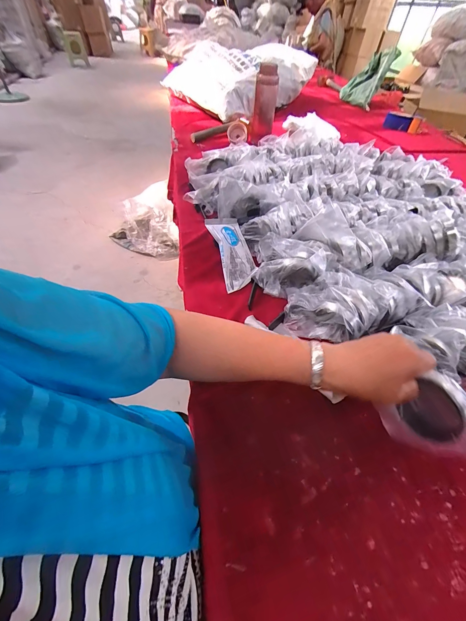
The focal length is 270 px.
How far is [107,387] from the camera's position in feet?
0.73

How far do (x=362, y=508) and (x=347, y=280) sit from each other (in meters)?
0.31

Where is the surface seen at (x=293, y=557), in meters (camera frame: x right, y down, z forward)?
(0.061, 0.251, 0.269)

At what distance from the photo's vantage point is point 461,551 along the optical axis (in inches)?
11.07

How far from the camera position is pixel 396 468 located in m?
0.33

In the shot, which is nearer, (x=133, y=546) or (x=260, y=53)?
(x=133, y=546)

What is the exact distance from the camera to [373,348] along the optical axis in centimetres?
27.5

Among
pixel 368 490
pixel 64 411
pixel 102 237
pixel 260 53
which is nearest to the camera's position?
pixel 64 411

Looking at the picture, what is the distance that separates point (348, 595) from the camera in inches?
10.12

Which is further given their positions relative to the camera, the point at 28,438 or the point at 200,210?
the point at 200,210

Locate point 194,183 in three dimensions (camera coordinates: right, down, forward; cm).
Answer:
(-9.7, -31.9, 66.5)

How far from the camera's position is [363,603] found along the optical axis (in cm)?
25.4

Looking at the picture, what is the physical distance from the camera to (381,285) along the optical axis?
0.41 m

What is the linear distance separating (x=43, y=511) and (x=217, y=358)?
0.18 m

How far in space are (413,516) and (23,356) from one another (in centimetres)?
41.1

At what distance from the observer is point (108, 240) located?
5.798ft

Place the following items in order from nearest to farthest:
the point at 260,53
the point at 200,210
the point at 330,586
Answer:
the point at 330,586 < the point at 200,210 < the point at 260,53

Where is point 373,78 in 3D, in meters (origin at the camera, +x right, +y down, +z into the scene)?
(0.727, -1.204, 1.377)

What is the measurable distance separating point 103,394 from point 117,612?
14.0 cm

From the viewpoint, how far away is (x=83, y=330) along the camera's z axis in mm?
204

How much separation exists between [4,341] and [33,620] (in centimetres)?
15.1

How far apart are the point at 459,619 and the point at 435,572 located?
3.2 cm

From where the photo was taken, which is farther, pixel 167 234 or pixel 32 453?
pixel 167 234
